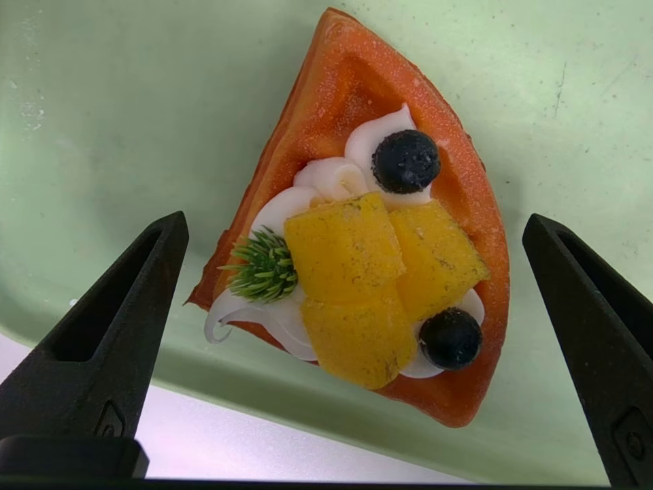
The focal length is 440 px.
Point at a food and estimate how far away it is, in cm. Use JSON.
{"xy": [364, 97], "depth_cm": 9.3}
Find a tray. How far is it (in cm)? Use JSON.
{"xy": [113, 97], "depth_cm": 12.7}
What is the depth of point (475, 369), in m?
0.11
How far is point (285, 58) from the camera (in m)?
0.12
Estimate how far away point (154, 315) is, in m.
0.10
